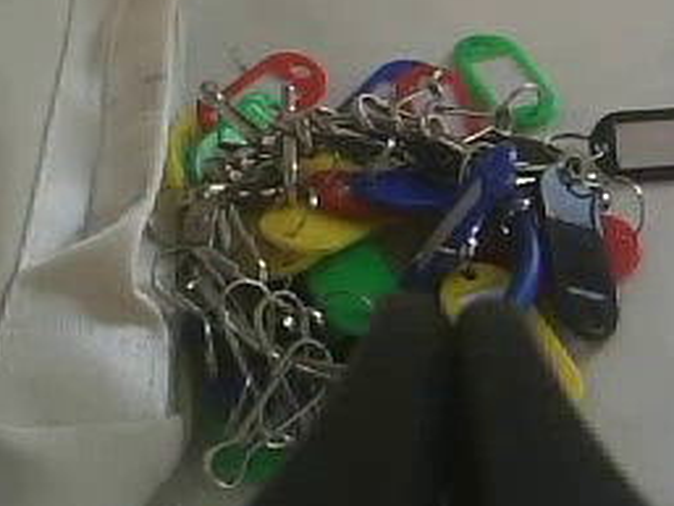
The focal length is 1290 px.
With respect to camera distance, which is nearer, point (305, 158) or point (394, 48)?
point (305, 158)

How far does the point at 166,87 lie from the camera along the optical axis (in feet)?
1.103

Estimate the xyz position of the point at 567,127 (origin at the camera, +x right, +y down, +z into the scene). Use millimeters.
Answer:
(70, -38, 389)

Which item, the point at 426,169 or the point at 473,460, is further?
the point at 426,169

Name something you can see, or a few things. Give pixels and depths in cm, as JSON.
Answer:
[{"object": "key tags", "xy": [402, 208], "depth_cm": 34.5}]

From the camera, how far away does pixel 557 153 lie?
371 millimetres

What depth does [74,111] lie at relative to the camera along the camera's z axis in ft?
1.093

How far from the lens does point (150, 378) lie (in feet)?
0.980

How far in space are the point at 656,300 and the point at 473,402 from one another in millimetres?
251

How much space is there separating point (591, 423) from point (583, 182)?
0.078 metres

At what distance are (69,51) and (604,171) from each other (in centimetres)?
15.4

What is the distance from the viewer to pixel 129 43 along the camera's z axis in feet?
1.172

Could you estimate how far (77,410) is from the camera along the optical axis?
29.2 cm

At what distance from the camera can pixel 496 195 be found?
0.331 m

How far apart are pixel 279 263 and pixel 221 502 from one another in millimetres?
59

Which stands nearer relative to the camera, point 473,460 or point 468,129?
point 473,460

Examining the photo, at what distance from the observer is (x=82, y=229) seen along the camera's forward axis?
1.025ft

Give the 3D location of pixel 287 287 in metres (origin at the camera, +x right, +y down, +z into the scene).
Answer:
(-0.012, 0.008, 0.329)
